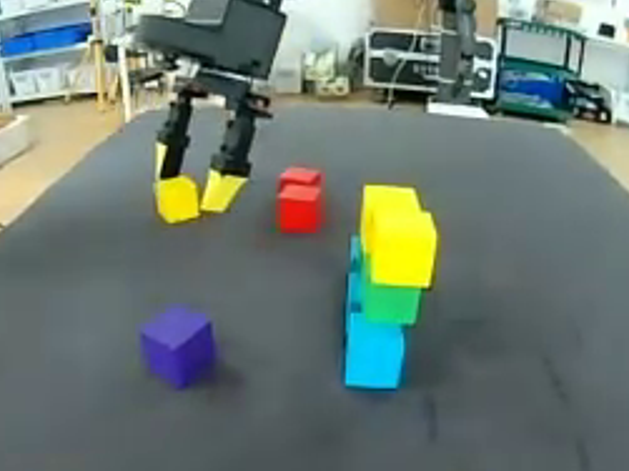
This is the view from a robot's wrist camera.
(1) From the camera's view, to catch the green cube at (x=389, y=306) before it topples sideways into the small purple cube at (x=179, y=339), put the support on its right or left side?
Solution: left
(2) Placing cropped thumbnails of the small purple cube at (x=179, y=339) and the green cube at (x=389, y=306) side by side in their original left-to-right order, which would be at the left end, the small purple cube at (x=179, y=339) or the green cube at (x=389, y=306)?
Solution: the small purple cube
